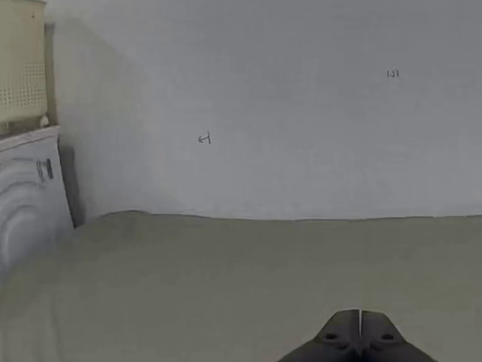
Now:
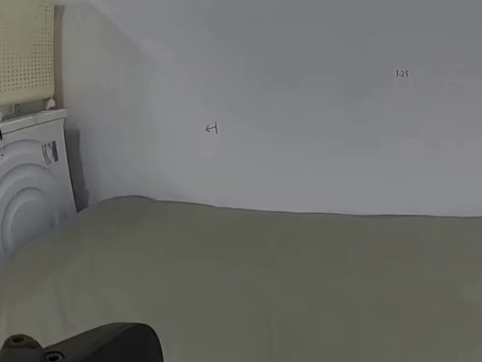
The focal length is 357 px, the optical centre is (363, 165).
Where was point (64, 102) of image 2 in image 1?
[57, 118]
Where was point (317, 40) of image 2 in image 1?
[306, 44]
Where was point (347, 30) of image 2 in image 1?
[335, 33]
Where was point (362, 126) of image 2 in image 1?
[355, 129]
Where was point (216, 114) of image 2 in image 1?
[208, 125]
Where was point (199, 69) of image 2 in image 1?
[190, 80]
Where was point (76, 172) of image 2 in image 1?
[71, 188]
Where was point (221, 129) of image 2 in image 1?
[214, 140]
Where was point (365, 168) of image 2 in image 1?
[361, 171]
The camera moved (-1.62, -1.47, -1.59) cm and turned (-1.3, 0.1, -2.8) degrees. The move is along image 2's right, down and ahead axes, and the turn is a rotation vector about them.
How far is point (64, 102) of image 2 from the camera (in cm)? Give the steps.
Same point in image 1: (57, 118)
Lens distortion: too large to triangulate
Depth by eye ~ 110.9 cm
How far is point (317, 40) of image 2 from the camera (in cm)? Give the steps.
Same point in image 1: (306, 44)
Lens distortion: too large to triangulate
Depth by eye ~ 109.3 cm
